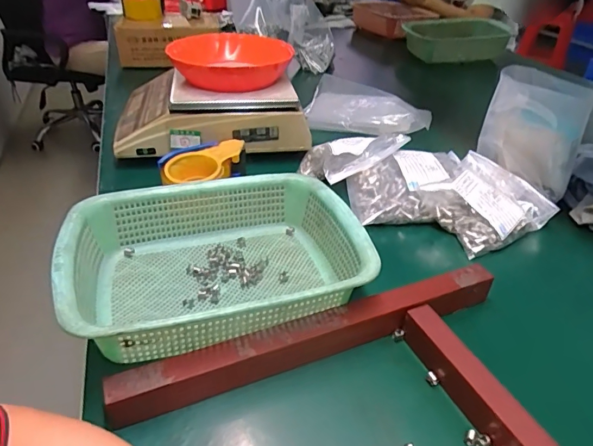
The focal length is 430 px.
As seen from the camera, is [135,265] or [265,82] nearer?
[135,265]

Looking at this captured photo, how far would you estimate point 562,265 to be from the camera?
0.561 m

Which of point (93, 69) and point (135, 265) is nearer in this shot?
point (135, 265)

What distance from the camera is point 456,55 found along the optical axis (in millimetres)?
1251

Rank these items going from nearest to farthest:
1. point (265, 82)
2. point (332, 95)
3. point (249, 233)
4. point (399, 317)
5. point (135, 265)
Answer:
point (399, 317) < point (135, 265) < point (249, 233) < point (265, 82) < point (332, 95)

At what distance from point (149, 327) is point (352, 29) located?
154.9cm

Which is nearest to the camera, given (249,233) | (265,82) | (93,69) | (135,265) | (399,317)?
(399,317)

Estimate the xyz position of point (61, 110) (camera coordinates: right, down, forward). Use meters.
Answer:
(-1.348, -0.647, 2.481)

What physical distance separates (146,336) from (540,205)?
0.545 meters

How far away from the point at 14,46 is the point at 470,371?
94.31 inches

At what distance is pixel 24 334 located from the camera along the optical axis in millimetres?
2370

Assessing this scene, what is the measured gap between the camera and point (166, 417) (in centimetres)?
36.6

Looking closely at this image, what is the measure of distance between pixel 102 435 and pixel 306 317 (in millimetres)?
193

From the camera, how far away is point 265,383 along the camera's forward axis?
0.398 metres

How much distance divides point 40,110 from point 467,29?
228.9cm

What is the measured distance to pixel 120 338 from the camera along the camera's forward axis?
35.8cm

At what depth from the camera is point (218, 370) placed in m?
0.366

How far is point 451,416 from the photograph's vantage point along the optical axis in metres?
0.378

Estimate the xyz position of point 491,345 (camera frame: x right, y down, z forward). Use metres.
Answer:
(0.205, 0.129, 0.455)

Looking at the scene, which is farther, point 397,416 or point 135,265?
point 135,265

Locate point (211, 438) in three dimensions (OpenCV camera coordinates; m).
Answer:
(-0.069, 0.174, 0.350)

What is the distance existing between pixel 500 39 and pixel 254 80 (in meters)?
0.863

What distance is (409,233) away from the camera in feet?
2.026
